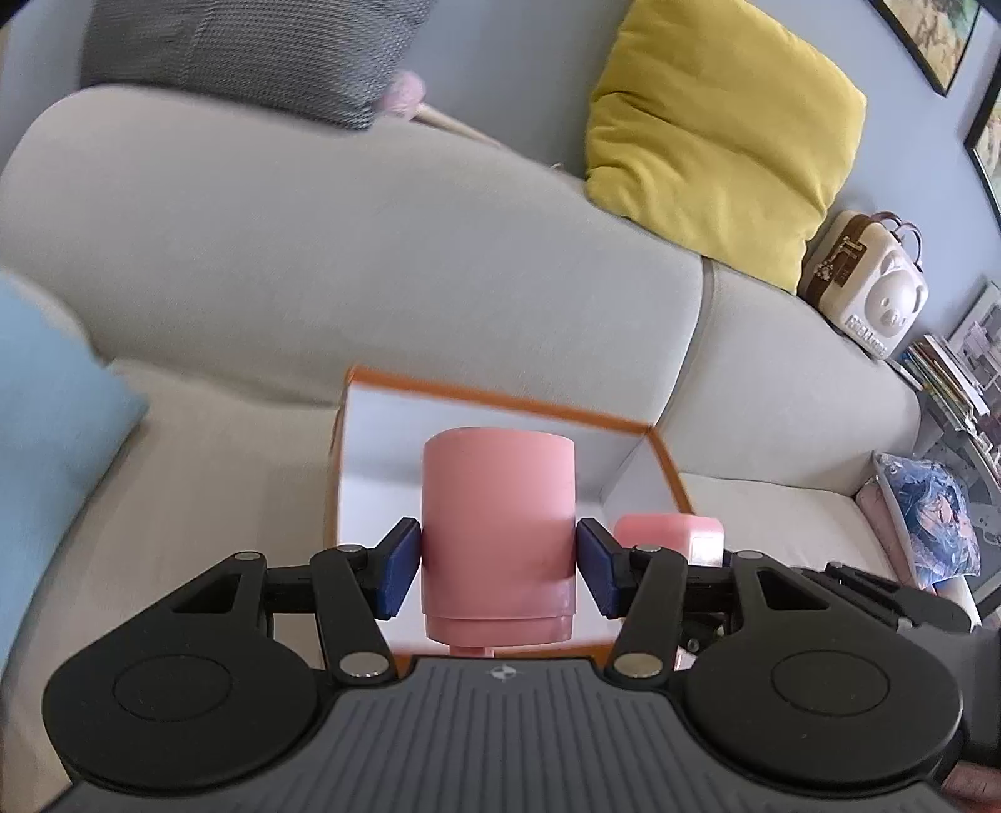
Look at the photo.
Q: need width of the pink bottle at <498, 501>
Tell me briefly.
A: The pink bottle at <498, 501> measures 4.3 cm across.
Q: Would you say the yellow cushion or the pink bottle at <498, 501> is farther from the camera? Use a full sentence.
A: Of the yellow cushion and the pink bottle at <498, 501>, the one with the larger depth is the yellow cushion.
